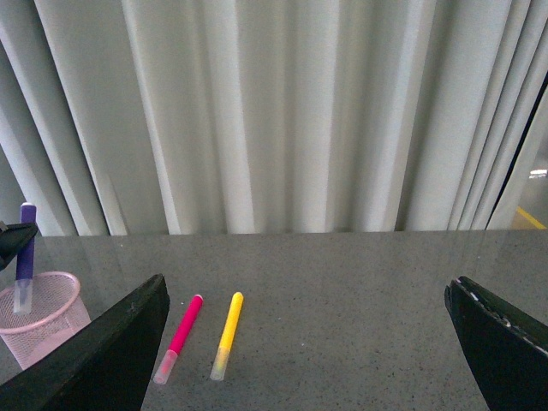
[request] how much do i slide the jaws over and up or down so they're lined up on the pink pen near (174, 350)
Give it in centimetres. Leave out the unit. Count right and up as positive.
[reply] -13.1, -28.7
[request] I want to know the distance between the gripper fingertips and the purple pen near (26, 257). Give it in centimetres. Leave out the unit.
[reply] 40.0
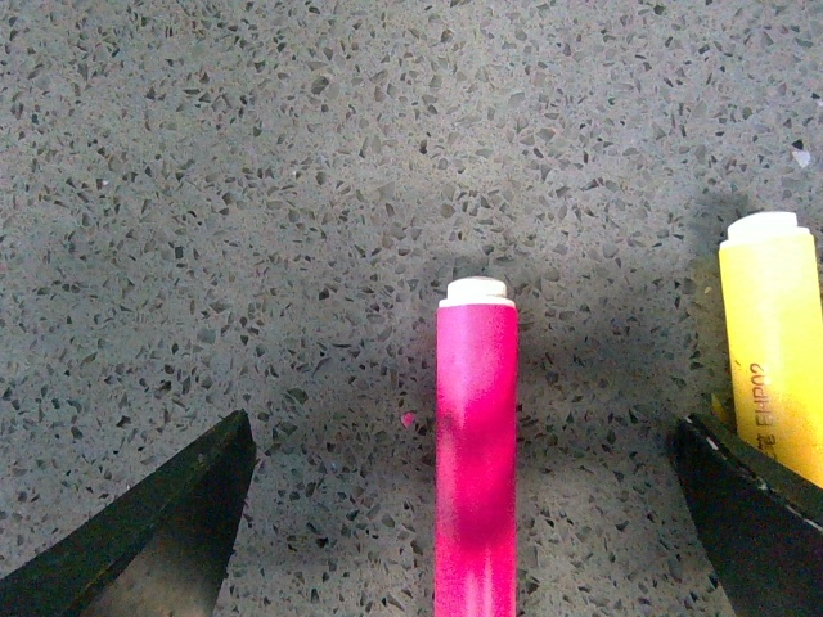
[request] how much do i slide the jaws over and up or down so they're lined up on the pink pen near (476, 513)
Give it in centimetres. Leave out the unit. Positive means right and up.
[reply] 0.4, -0.8
